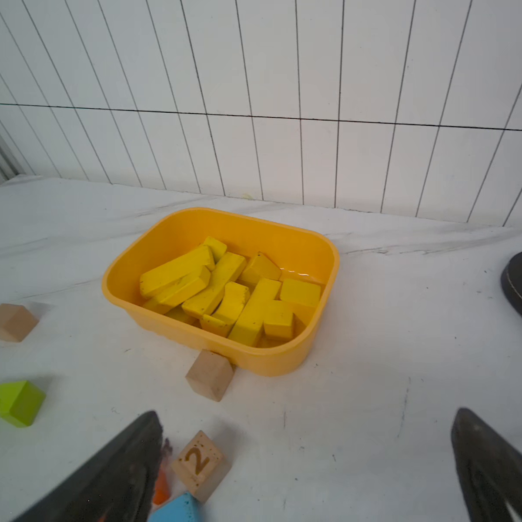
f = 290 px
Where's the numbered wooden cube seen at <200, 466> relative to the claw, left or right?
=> Left
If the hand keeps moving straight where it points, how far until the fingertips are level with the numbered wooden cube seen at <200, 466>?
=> 71 mm
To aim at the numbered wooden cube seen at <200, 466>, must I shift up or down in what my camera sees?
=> Down
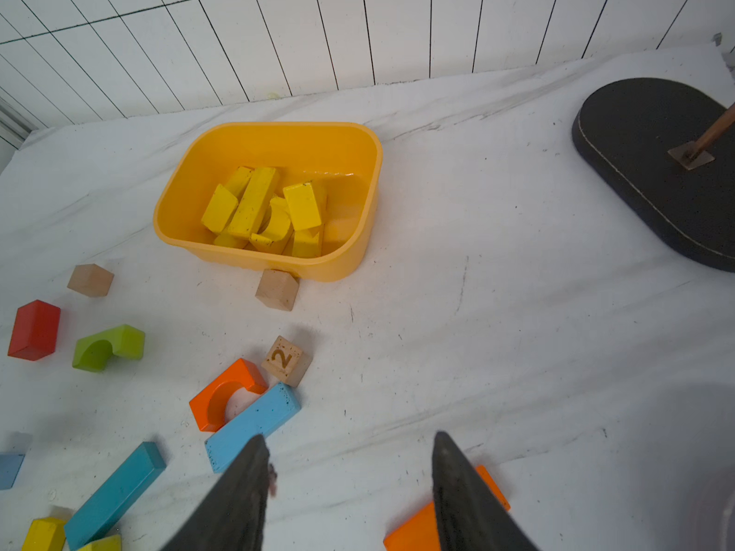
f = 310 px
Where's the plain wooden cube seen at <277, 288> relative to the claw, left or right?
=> Left
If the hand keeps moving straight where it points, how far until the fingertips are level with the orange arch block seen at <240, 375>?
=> 153 mm
